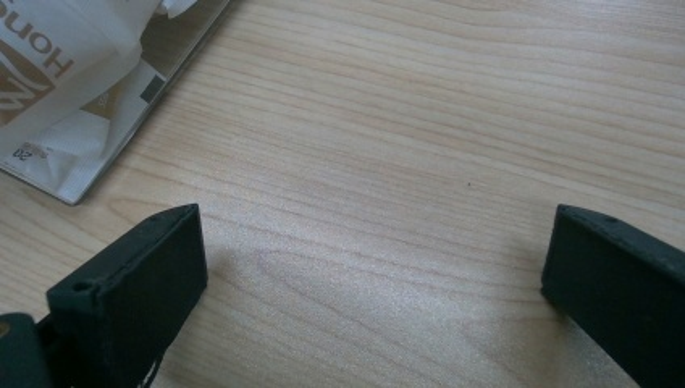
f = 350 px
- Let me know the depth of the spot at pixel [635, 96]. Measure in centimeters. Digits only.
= 12.0
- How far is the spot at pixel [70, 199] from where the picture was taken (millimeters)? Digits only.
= 103
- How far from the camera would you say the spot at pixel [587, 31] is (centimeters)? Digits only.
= 13.5
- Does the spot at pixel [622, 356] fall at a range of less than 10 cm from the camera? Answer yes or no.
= yes
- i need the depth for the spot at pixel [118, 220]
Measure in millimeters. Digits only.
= 103
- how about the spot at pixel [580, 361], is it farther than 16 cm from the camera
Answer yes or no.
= no
